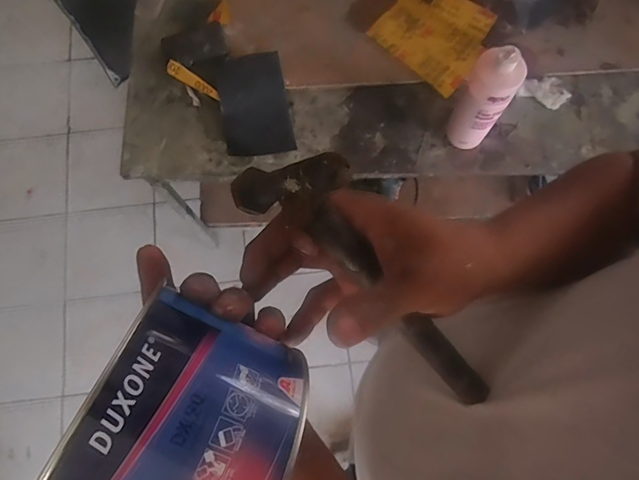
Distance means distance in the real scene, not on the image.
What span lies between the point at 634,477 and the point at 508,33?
1026mm

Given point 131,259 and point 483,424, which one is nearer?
point 483,424

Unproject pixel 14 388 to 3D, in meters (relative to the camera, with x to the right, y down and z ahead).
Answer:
(-1.008, 0.491, 1.466)

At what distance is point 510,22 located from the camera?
0.990 m

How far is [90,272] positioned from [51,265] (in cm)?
12.5

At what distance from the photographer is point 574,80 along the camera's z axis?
0.951m

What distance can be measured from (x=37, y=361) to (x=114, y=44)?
1049 mm

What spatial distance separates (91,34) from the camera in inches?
45.24

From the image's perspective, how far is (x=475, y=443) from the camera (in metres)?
0.275

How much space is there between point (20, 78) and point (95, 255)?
814 mm

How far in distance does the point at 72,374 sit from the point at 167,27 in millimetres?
1150

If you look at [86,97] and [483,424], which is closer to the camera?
[483,424]

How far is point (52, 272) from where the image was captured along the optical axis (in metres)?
1.517

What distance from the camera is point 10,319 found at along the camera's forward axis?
1492 millimetres

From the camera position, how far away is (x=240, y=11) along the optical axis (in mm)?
1060

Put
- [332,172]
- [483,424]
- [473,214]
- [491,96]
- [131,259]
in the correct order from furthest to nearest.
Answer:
[131,259], [473,214], [491,96], [483,424], [332,172]

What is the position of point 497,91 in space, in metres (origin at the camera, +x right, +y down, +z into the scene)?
(0.292, -0.244, 0.707)

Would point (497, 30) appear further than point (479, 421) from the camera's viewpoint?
Yes

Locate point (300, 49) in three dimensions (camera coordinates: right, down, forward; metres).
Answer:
(-0.045, -0.455, 1.041)

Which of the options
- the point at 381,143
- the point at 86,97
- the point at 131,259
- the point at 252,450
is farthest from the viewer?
the point at 86,97

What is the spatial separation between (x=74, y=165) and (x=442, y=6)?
4.598 feet

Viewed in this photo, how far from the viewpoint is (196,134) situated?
942mm

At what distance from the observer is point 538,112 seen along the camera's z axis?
36.39 inches
